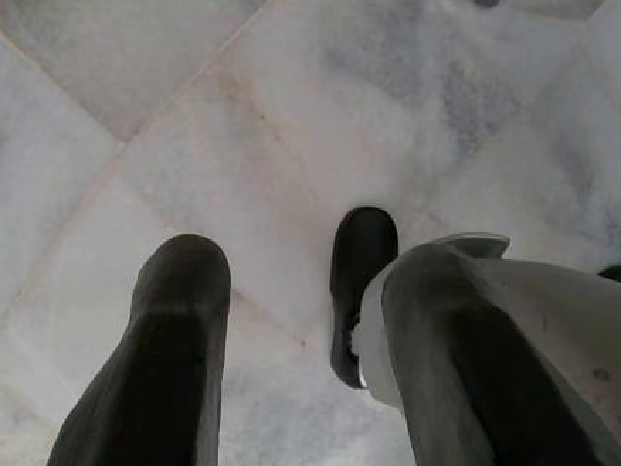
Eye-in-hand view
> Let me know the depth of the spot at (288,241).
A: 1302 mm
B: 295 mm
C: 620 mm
C
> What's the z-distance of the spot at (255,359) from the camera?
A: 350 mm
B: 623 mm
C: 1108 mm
B
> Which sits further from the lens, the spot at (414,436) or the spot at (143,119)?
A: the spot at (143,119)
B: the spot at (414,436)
A
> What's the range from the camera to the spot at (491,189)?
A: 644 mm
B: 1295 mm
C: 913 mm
A
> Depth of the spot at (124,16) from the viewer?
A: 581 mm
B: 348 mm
A
